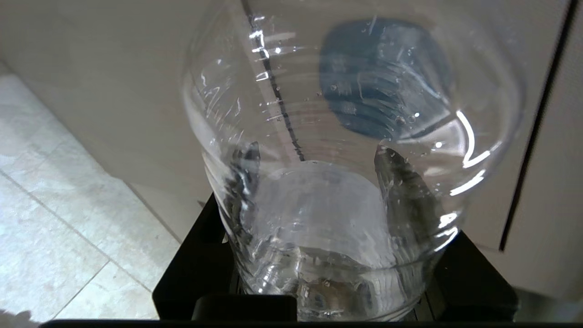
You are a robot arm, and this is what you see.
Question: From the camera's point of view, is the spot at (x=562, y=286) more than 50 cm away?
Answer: no

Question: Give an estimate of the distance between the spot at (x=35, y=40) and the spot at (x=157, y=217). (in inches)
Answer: About 20.4 in, straight-line.

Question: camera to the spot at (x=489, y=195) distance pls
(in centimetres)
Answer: The camera is 22.2 cm from the spot at (x=489, y=195).

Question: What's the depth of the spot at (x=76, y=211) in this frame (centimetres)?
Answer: That's 64.3 cm.

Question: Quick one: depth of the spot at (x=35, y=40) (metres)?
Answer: Its depth is about 0.363 m.

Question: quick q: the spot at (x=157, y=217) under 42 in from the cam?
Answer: yes

